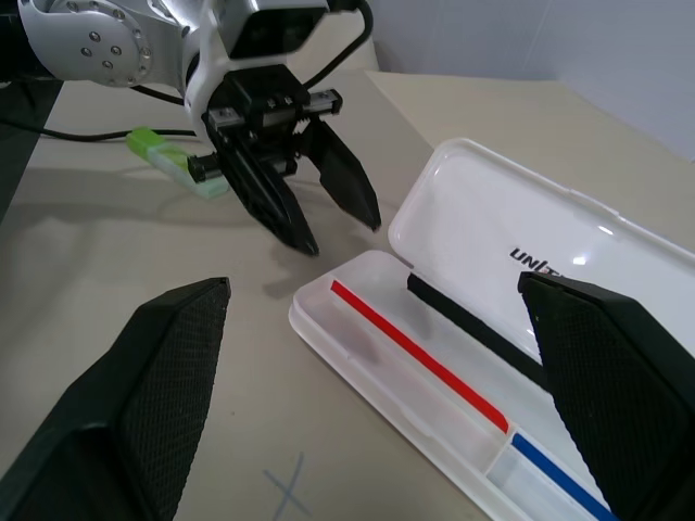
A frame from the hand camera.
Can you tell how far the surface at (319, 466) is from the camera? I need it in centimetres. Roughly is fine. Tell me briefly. The range from the camera to the surface at (319, 466) is 19 cm.
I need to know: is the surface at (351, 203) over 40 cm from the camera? nope
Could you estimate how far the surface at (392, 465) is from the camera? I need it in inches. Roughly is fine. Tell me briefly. From where the picture was taken, the surface at (392, 465) is about 8 in away.
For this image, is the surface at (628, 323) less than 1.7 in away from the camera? nope
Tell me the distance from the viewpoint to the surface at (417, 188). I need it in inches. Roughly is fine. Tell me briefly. The surface at (417, 188) has a depth from the camera of 11 in.
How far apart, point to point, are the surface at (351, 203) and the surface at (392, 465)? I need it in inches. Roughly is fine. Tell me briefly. From the surface at (351, 203) to the surface at (392, 465) it is 5 in.
